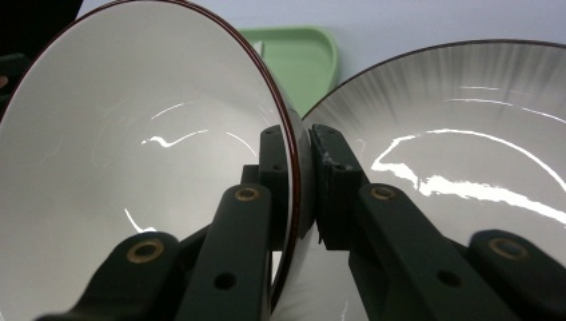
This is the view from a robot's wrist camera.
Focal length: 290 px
In three-dimensional space, how far apart are the spot at pixel (x=122, y=103) and the spot at pixel (x=111, y=134)? Tell me briefly.
Answer: Around 2cm.
In three-dimensional space, how far apart are the tilted bowl at (x=132, y=154) and the spot at pixel (x=196, y=161)? Tell me briefly.
Answer: Around 4cm.
In three-dimensional space, how far apart are the spot at pixel (x=39, y=225) and the spot at pixel (x=383, y=181)? Tell me briefly.
Answer: Around 19cm.
In three-dimensional space, how far apart are the spot at pixel (x=434, y=146) and the spot at pixel (x=439, y=104)? Tell me briefly.
Answer: Around 2cm.
What depth would a depth sensor at the camera report for the tilted bowl at (x=132, y=154)? Answer in a sentence.
Answer: It's roughly 17cm from the lens.
What's the distance from my viewpoint to the spot at pixel (x=434, y=146)? Tell me briefly.
Answer: Depth: 15cm.
Along the viewing direction, how far away is the spot at pixel (x=39, y=225)? Answer in a sentence.
Answer: It's 15cm away.
Camera distance of the spot at pixel (x=122, y=103)? Tell me briefly.
Answer: Maybe 16cm.
